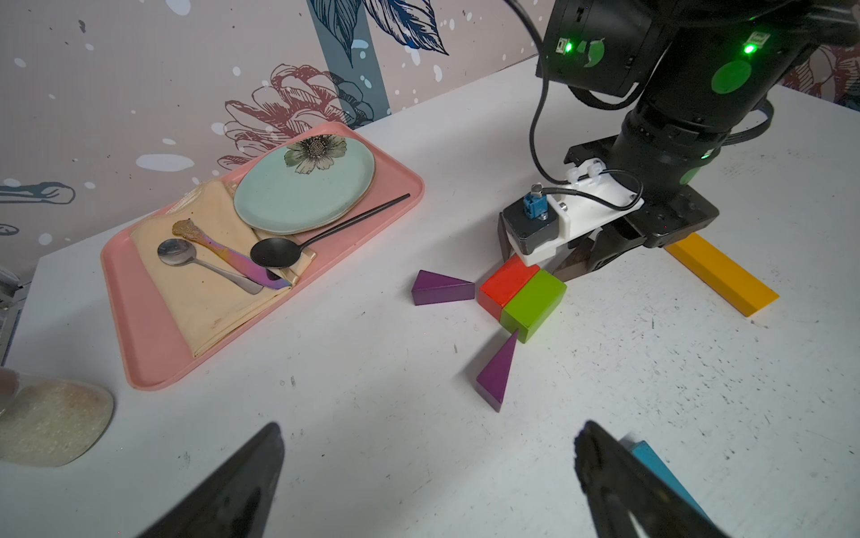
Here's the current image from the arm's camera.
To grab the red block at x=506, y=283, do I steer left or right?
The lateral correction needed for the red block at x=506, y=283 is to the right.

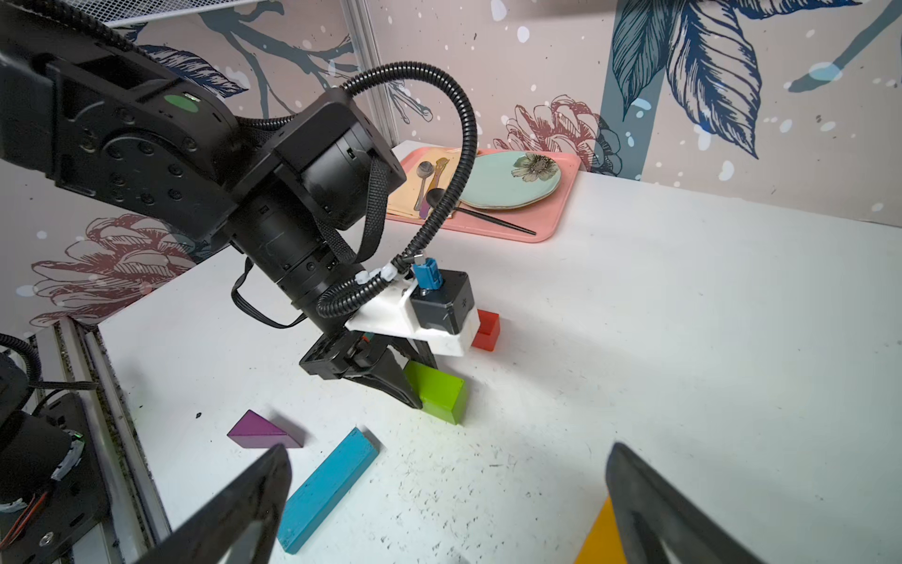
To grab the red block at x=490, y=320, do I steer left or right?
The lateral correction needed for the red block at x=490, y=320 is to the right.

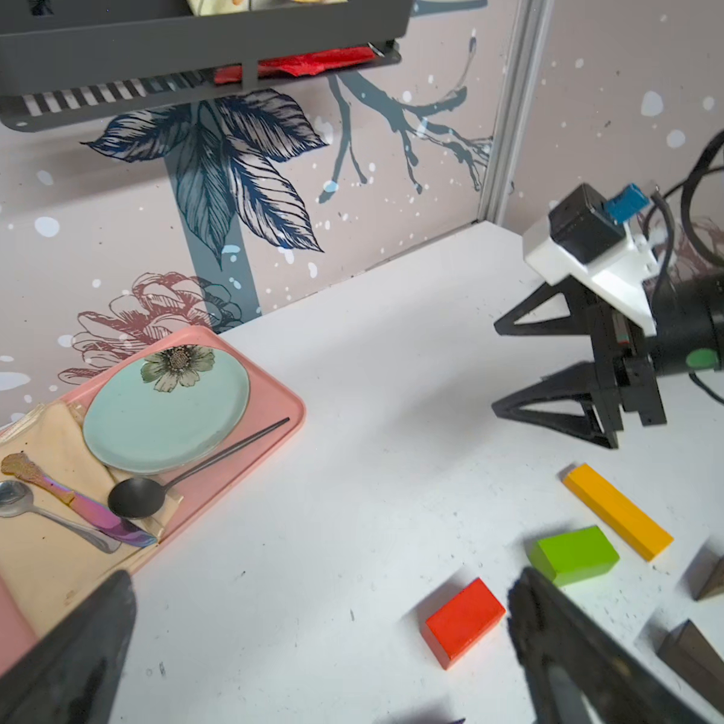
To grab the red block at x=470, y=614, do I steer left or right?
The lateral correction needed for the red block at x=470, y=614 is to the right.

